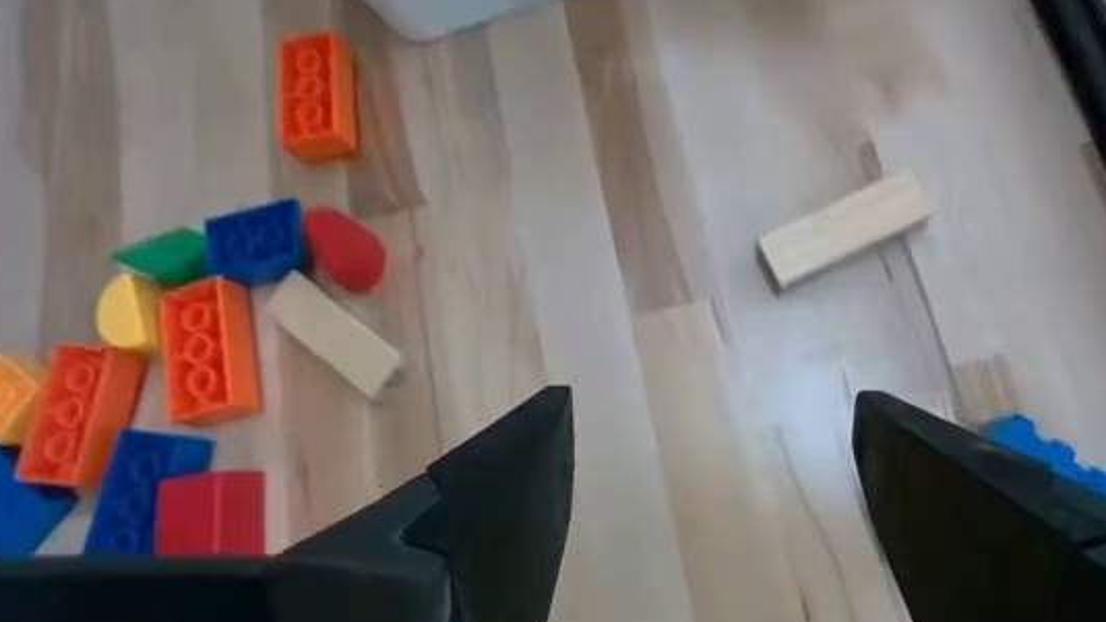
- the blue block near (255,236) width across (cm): 4.8
